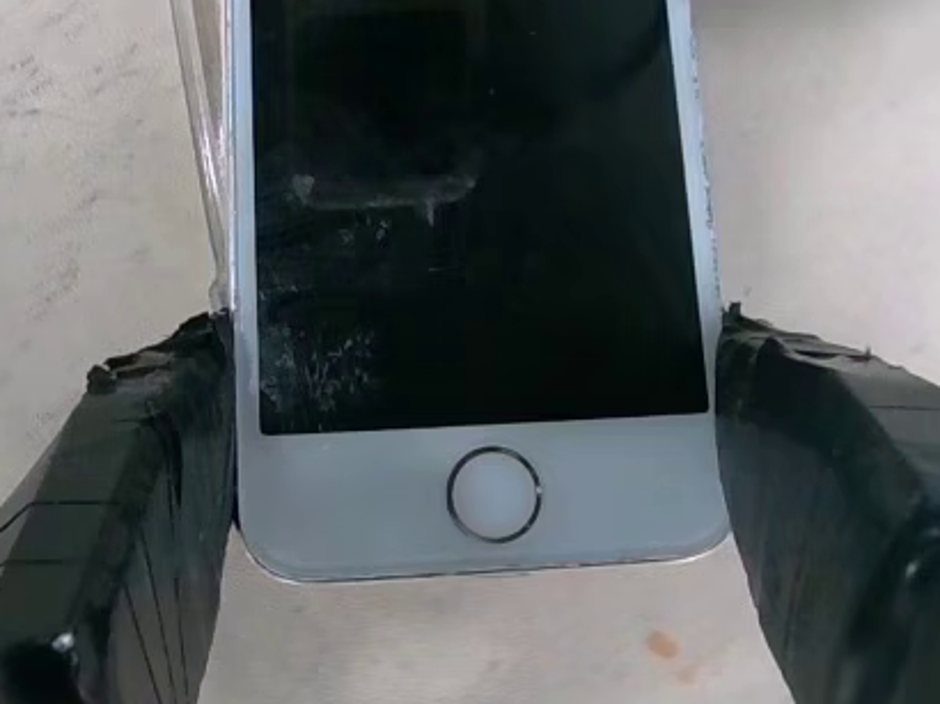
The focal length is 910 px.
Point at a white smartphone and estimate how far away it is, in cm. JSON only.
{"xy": [475, 267], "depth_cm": 10.1}
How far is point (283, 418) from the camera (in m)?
0.099
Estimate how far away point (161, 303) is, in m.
0.113
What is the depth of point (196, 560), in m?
0.081
